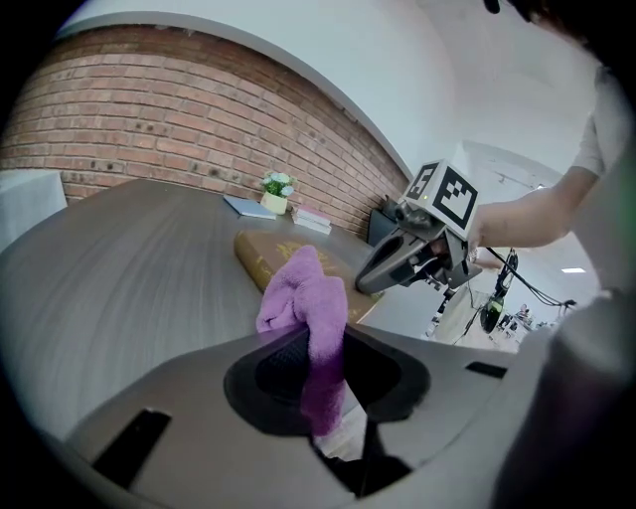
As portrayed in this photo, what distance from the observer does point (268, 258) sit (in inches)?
7.46

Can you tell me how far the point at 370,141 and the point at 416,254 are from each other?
107.0 cm

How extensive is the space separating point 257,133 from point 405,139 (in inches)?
38.86

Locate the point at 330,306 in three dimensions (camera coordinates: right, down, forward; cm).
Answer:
(0.6, 3.5, 9.2)

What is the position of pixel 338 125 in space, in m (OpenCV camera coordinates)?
(0.104, -0.726, 0.716)

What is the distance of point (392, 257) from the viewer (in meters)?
0.177

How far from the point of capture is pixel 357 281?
0.201 meters

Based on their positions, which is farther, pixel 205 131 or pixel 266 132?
pixel 266 132

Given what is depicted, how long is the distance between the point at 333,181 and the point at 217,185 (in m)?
0.655

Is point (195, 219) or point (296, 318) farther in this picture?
point (195, 219)

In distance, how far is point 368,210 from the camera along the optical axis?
1.205 m

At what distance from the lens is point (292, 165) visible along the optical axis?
0.716 metres

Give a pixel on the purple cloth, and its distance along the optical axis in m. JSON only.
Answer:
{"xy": [307, 293], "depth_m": 0.096}

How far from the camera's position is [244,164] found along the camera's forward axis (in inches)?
23.36

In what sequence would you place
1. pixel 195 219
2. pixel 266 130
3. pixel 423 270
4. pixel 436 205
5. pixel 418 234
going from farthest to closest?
pixel 266 130, pixel 195 219, pixel 423 270, pixel 418 234, pixel 436 205

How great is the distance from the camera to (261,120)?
52.7cm

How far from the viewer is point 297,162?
0.721m
